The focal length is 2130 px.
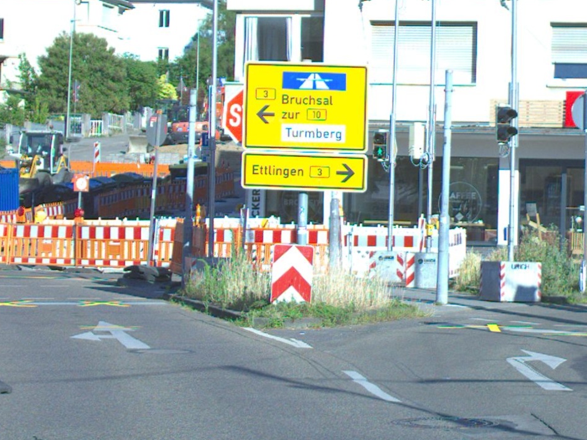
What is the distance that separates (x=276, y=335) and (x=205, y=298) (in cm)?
678

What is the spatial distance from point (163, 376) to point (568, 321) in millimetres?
10406

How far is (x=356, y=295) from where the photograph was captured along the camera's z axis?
27.8 metres

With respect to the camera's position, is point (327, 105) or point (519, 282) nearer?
point (327, 105)

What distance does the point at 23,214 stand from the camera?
5894cm

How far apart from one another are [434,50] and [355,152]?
20821 millimetres

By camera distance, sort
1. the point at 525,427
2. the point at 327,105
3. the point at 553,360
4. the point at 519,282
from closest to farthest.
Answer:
the point at 525,427 < the point at 553,360 < the point at 327,105 < the point at 519,282

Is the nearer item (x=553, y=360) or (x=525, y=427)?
(x=525, y=427)

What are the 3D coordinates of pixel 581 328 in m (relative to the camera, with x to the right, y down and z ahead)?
(3.64, 1.37, 26.90)

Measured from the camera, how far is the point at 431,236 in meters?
45.4

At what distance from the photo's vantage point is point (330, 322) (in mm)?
26508

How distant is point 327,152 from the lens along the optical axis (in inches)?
1146

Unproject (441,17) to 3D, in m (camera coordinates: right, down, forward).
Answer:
(3.42, -4.66, 49.35)

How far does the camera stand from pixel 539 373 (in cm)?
1993

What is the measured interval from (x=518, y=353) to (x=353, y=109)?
24.8 feet

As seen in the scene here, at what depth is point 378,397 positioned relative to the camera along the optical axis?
56.4 ft

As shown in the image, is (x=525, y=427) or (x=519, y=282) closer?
(x=525, y=427)

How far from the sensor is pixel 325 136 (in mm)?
29143

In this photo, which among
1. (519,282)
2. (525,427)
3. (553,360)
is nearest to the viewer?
(525,427)

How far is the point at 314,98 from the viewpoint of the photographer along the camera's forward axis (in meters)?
29.1

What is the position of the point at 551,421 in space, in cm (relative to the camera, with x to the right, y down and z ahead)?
(187, 145, 1539)

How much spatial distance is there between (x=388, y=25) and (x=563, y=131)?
516cm

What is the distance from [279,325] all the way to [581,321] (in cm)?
460
